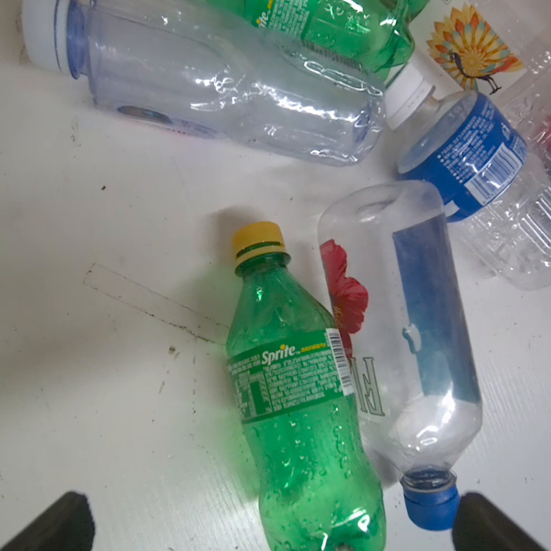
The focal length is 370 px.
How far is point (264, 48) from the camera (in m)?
0.187
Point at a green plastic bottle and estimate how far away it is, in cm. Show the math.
Pixel: (296, 420)
Opposite edges: (240, 414), (352, 385)
Size in pixels = √((352 - 240)² + (414 - 385)²) = 116 px
True size ≈ 5.6 cm
Depth = focal length × true size / size in pixels = 370 × 5.6 / 116 = 17.9 cm
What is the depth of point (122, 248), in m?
0.205
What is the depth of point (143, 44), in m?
0.171
